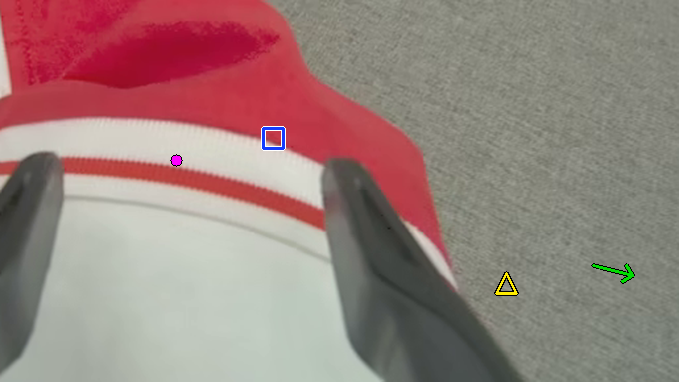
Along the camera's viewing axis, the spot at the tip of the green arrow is 0.219 m out.
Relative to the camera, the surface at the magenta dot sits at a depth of 0.121 m.
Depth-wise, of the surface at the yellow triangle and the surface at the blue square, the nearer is the surface at the blue square.
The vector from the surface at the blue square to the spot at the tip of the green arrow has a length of 0.137 m.
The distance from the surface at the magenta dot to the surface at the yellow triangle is 0.119 m.
